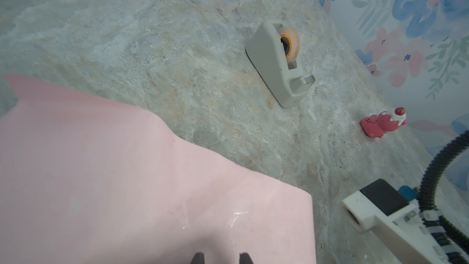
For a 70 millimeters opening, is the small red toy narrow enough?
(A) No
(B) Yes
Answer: B
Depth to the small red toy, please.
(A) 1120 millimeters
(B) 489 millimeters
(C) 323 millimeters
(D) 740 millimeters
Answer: C
